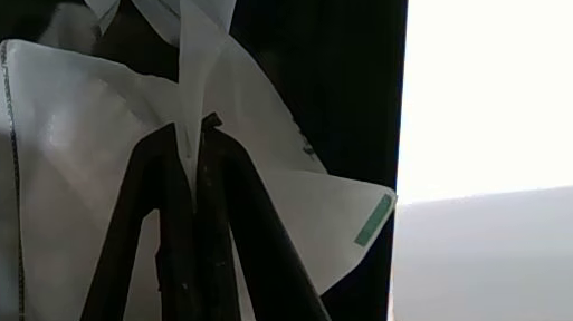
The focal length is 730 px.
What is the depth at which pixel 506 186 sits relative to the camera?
0.184m

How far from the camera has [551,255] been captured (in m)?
0.193

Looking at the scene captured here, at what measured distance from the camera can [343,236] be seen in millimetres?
155

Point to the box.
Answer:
(372, 0)

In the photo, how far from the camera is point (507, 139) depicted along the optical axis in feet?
0.591

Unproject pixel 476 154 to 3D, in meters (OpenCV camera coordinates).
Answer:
(0.042, -0.001, 0.180)

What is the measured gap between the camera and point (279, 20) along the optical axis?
174 mm

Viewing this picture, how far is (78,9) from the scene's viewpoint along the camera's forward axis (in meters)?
0.164

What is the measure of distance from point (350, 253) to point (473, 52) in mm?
55

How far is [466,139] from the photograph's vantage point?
179 mm

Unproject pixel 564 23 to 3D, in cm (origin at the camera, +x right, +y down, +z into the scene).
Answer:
(5.7, -2.9, 17.2)

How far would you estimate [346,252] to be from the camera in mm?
157

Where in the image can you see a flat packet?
[80, 223]
